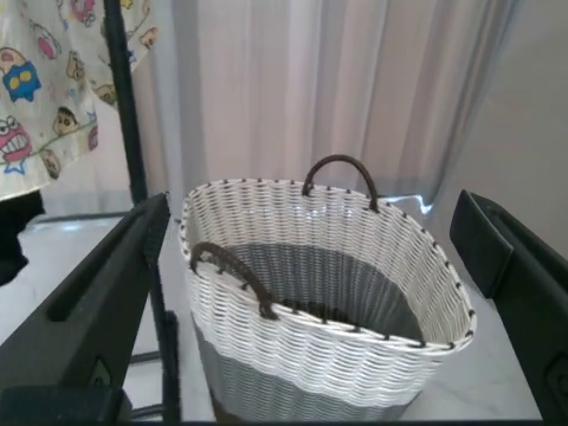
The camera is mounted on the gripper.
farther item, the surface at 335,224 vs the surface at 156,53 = The surface at 156,53.
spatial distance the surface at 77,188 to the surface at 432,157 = 5 feet.
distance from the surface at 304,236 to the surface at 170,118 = 2 feet.
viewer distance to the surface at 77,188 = 4 feet.
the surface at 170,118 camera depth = 4 feet.
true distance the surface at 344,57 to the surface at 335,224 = 3 feet.
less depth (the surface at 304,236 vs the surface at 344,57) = The surface at 304,236.
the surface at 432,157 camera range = 5 feet.
